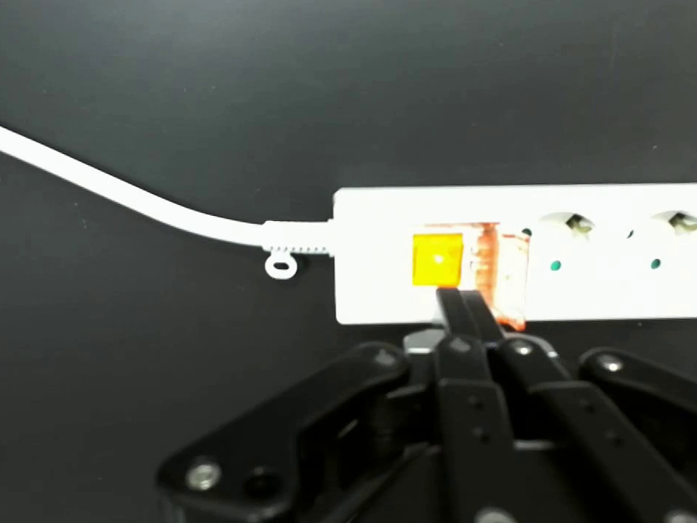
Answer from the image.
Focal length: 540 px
Query: Not the pixel distance, the real one: how far is the point at <481, 404> from the point at <628, 34> (centimetres)?
Result: 19.3 centimetres
Query: Depth check: which is nearer the camera, the point at <481, 404> or the point at <600, 313>?
Result: the point at <481, 404>
Query: How far from the camera would you say the point at <98, 34> is (centimetres)?
Result: 21.9 centimetres
Query: How far from the camera would you say the point at <628, 34> is (centimetres)?
Result: 21.9 centimetres
Query: So how far away from us is the point at <253, 209> in this picture (centimetres)?
Result: 23.8 centimetres
Query: Tell me the distance from the viewpoint to the point at <94, 130>. (Unit: centimetres)
Result: 22.9 centimetres
Query: Give me the range from the camera to the point at <282, 225>. (Unit: centimetres)
Result: 22.3 centimetres
Query: how far is the point at <282, 225> from the point at <98, 34> in real life
(Unit: centimetres)
Result: 10.5 centimetres
